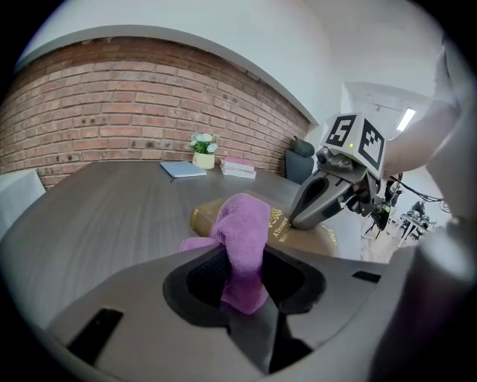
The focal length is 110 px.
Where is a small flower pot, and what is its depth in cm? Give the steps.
Pixel: (204, 161)
Edges: (193, 159), (214, 162)
Apparent size = √((214 - 193)² + (162 - 159)²) = 21 px
Real size ≈ 10.9 cm
Distance = focal length · real size / apparent size = 110 · 10.9 / 21 = 57.1 cm
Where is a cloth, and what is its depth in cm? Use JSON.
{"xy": [241, 227], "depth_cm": 8.3}
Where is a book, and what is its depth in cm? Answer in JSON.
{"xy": [176, 168], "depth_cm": 44.1}
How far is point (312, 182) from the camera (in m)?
0.181
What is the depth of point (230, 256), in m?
0.079
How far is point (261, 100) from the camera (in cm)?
72.2
